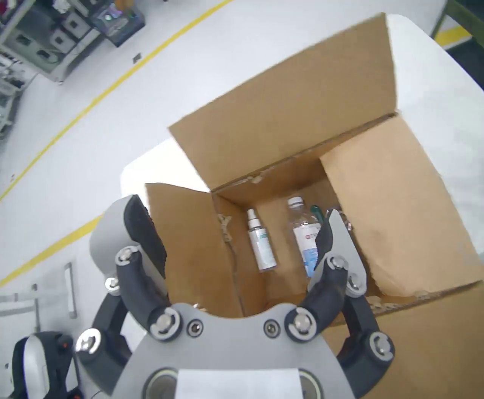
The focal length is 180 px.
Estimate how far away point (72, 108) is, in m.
2.153
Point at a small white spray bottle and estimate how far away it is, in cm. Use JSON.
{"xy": [260, 242], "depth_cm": 40.2}
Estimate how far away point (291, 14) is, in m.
1.295
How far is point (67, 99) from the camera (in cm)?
225.4
